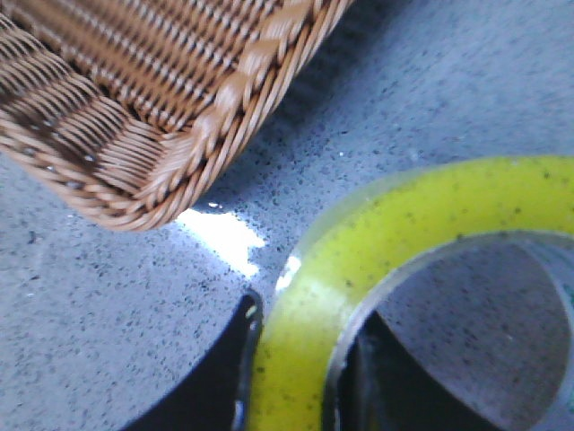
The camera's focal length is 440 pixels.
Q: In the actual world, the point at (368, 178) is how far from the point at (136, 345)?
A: 0.159 m
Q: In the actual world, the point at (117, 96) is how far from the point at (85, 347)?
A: 0.142 m
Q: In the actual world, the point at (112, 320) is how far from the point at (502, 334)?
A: 0.208 m
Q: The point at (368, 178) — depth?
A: 0.237 m
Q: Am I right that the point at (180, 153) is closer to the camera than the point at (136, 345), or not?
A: yes
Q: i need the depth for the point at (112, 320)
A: 0.250 m
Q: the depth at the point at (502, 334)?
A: 0.219 m
